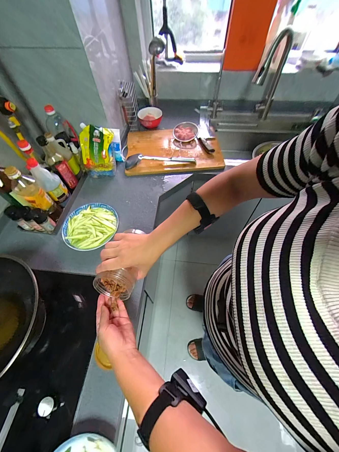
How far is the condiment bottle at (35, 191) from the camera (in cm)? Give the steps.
Endpoints: (5, 167), (56, 222)
True size ~ 26.2 cm
Size in the image = sqrt((56 - 5)**2 + (222 - 167)**2) = 75 px
Focal length ~ 190 px
Distance = focal length * true size / size in the image = 190 * 26.2 / 75 = 66.4 cm
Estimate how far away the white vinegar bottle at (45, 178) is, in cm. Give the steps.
Endpoints: (27, 158), (67, 199)
True size ~ 21.3 cm
Size in the image = sqrt((67 - 27)**2 + (199 - 158)**2) = 57 px
Distance = focal length * true size / size in the image = 190 * 21.3 / 57 = 71.0 cm
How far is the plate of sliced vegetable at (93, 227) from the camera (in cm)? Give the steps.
Endpoints: (62, 227), (117, 227)
True size ~ 21.1 cm
Size in the image = 117 - 62 = 55 px
Distance = focal length * true size / size in the image = 190 * 21.1 / 55 = 72.9 cm
